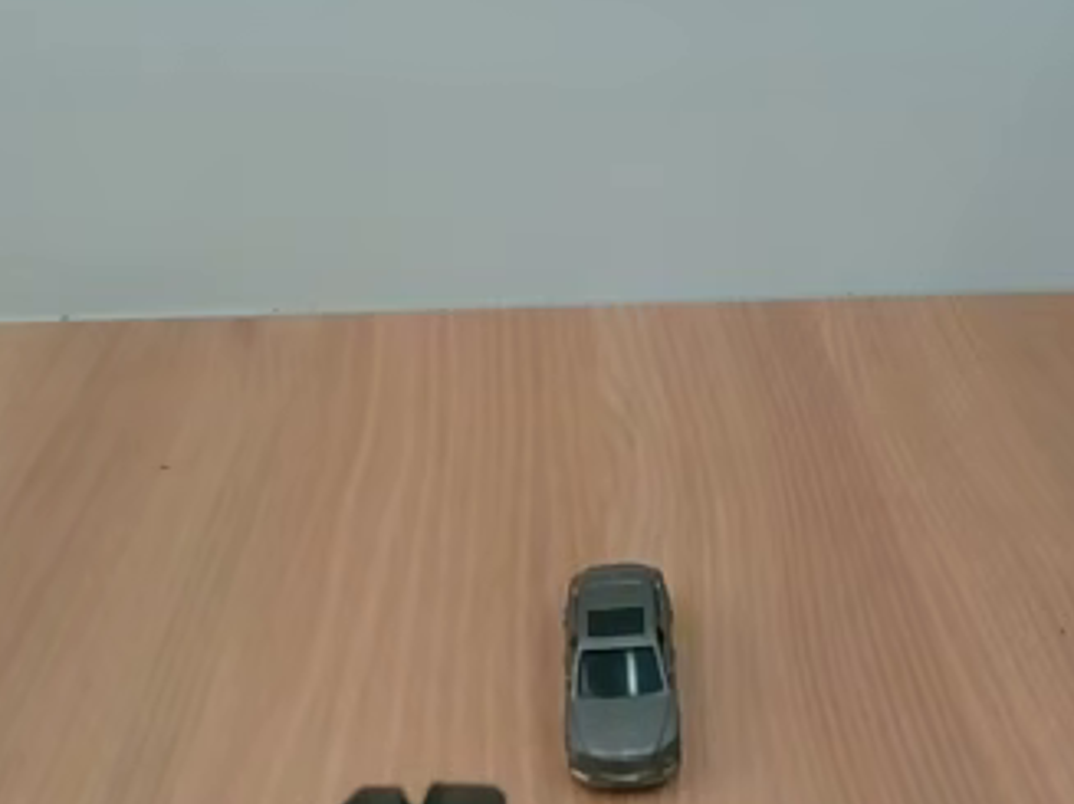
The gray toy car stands 2.3 cm high.
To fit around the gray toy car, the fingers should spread 2.5 cm.
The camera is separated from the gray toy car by 28.5 cm.
